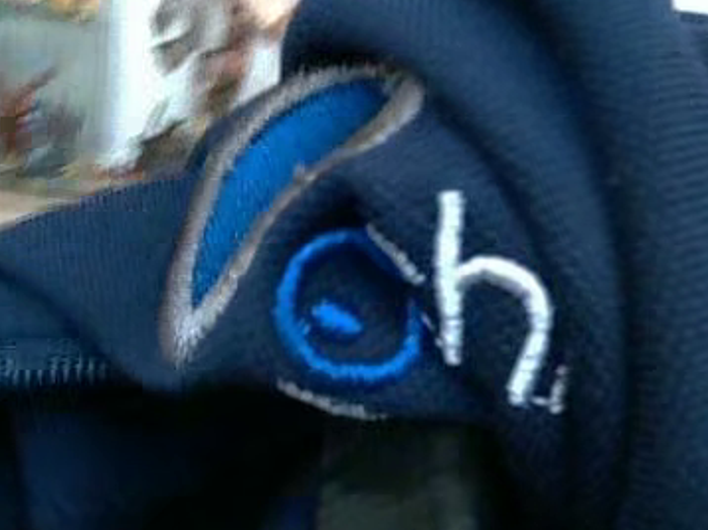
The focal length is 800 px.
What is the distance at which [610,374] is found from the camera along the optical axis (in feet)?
0.189

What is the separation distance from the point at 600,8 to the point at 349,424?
38mm

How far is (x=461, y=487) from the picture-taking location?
0.206 ft

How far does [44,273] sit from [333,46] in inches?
1.42

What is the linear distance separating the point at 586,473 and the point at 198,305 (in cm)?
3.5

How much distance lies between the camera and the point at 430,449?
0.206ft

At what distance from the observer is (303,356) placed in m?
0.062

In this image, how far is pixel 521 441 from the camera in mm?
62

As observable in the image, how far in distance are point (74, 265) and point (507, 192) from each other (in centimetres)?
4.5

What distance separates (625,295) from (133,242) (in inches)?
1.92

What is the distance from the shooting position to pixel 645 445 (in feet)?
0.195

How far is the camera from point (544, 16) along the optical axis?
61mm

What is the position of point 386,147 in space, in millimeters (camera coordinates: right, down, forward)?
(3, -9, 61)

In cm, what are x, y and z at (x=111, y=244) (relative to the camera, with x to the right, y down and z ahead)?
(-2.4, -0.2, 8.2)

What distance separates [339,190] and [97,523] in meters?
0.051

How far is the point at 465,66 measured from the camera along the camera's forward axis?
62mm

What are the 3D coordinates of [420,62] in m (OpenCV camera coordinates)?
(0.005, -0.016, 0.063)

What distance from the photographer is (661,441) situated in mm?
59
